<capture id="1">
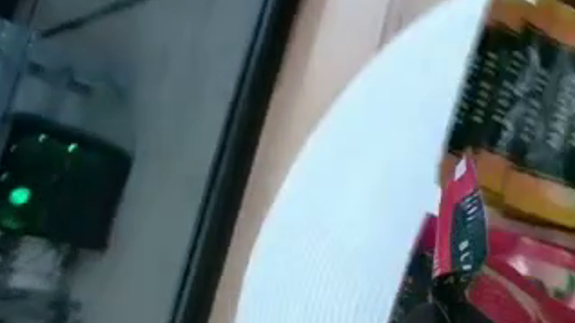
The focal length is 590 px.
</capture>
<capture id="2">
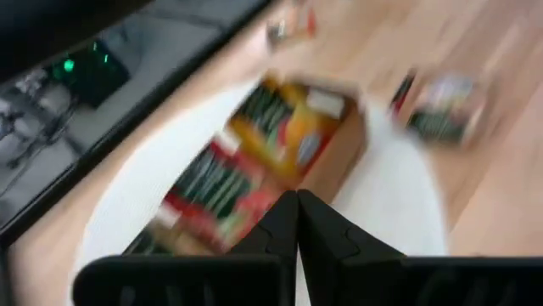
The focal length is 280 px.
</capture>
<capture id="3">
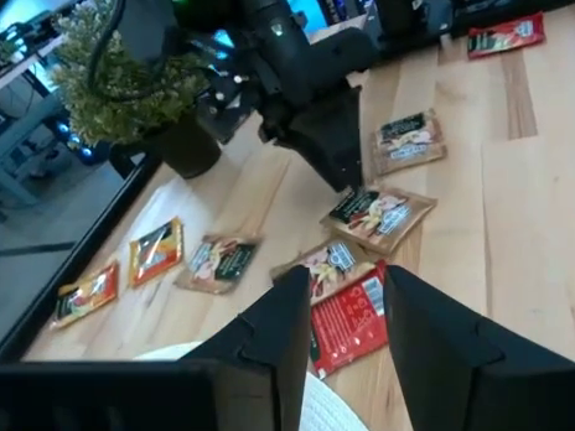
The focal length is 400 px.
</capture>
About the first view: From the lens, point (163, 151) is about eight feet away.
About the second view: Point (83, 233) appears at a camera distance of one foot.
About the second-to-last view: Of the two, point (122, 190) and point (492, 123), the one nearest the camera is point (492, 123).
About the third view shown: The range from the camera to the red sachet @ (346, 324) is one foot.
